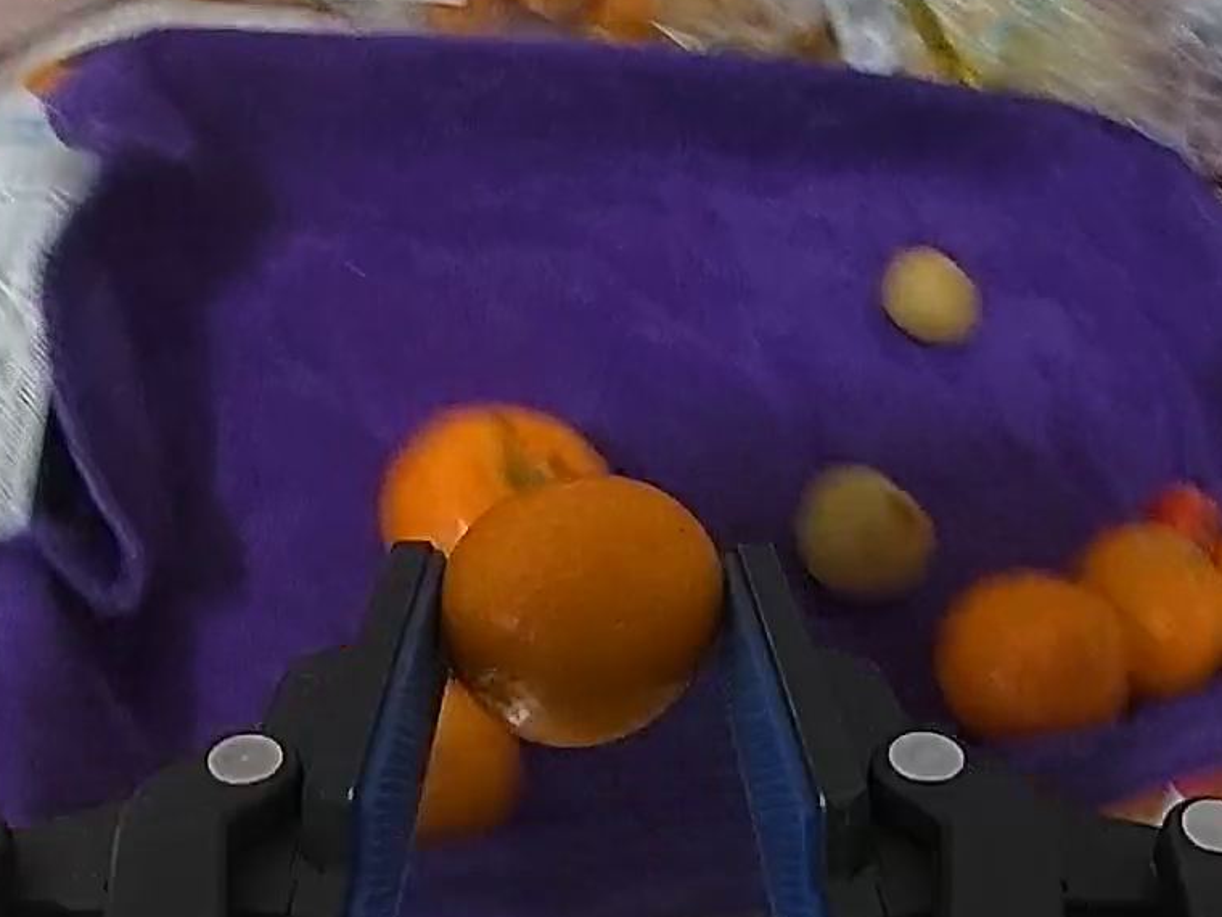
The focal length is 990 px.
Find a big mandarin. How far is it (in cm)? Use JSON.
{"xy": [582, 594], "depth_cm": 10.2}
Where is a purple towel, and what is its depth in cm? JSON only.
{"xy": [323, 245], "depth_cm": 24.4}
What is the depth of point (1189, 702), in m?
0.166
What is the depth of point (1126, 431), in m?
0.253
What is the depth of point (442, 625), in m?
0.104
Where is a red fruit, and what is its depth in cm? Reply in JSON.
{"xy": [1180, 507], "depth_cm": 21.6}
